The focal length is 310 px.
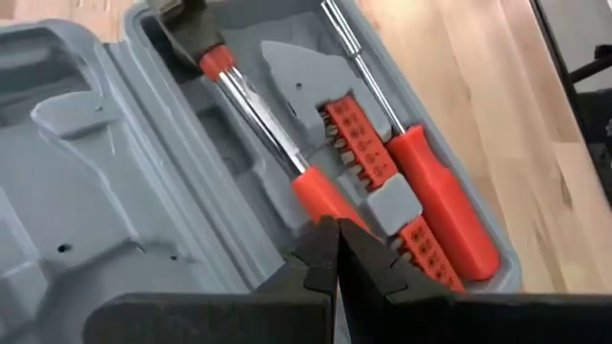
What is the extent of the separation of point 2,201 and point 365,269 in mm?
119

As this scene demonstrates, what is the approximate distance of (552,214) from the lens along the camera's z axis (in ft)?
0.760

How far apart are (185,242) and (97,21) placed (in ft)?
0.367

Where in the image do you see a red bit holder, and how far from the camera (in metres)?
[368,158], 0.143 metres

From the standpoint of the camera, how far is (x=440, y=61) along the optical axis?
0.232m

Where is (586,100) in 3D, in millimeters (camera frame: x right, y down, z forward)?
(275, -73, 302)

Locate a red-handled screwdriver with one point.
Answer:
(421, 172)

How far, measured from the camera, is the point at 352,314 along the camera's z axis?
8.4cm

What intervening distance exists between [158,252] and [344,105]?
102 millimetres

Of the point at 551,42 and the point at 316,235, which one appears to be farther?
the point at 551,42

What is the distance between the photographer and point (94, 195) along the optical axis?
0.111 metres

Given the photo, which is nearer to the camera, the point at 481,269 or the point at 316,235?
the point at 316,235

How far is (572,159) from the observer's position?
10.42 inches

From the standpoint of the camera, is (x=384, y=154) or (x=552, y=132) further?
(x=552, y=132)

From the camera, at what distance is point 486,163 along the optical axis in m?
0.219

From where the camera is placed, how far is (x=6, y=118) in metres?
0.109

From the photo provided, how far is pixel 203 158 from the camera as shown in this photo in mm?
114

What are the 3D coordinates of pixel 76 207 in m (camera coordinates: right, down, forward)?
(-0.082, 0.012, 0.109)

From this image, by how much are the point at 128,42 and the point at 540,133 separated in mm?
299
